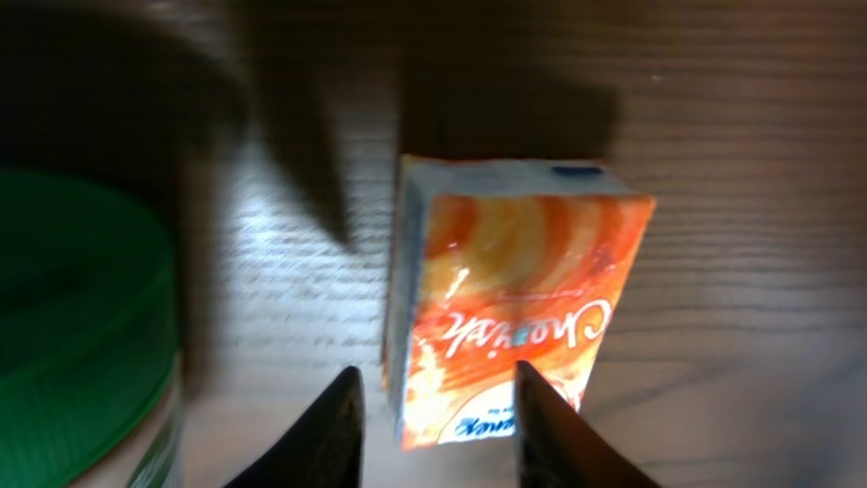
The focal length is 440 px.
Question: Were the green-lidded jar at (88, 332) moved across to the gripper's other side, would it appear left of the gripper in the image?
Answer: No

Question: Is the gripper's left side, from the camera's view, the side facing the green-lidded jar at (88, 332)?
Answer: Yes

